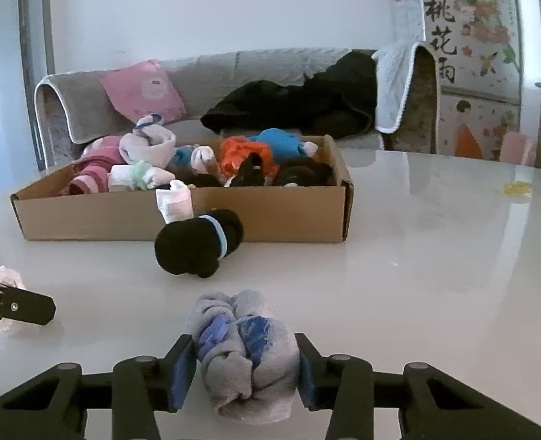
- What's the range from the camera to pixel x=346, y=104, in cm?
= 119.2
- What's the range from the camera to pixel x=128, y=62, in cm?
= 174.8
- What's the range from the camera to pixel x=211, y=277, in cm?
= 23.2
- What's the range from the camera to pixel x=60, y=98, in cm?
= 117.5
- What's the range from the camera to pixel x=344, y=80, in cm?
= 124.3
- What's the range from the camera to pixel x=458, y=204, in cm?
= 35.4
